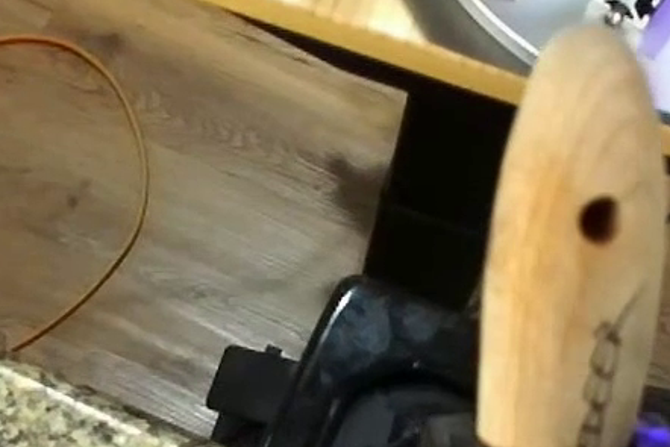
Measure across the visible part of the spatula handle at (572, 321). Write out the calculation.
Real span ~ 2.4 cm
Edge pixels: (479, 307), (656, 335)
Apparent span = sqrt((656 - 479)**2 + (335 - 307)**2) = 179 px
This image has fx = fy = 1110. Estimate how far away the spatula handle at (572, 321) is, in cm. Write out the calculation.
Depth = focal length * real span / apparent span = 1110 * 2.4 / 179 = 14.9 cm
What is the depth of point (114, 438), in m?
0.418
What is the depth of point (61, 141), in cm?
139.5
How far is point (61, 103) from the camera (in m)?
1.410
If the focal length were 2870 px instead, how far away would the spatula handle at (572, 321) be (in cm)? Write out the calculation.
Depth = focal length * real span / apparent span = 2870 * 2.4 / 179 = 38.5 cm
